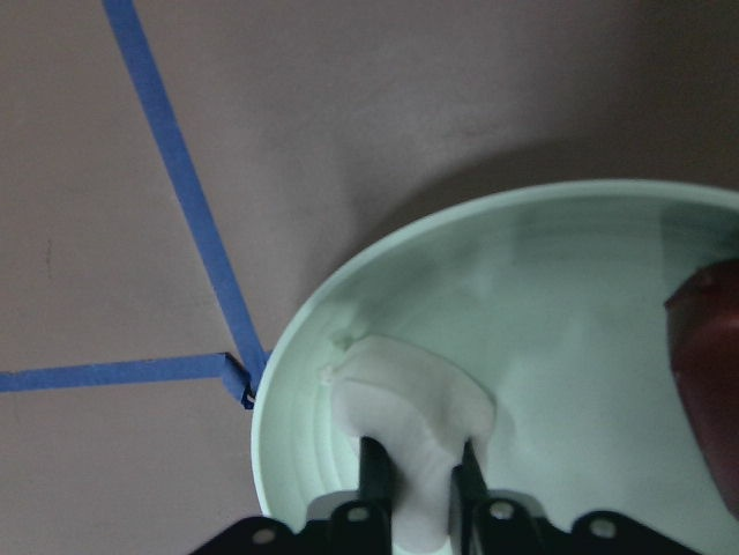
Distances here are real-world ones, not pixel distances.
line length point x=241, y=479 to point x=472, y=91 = 7 inches
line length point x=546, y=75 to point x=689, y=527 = 6 inches
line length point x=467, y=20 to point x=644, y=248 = 3 inches
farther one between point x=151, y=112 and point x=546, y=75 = point x=151, y=112
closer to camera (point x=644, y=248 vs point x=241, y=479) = point x=644, y=248
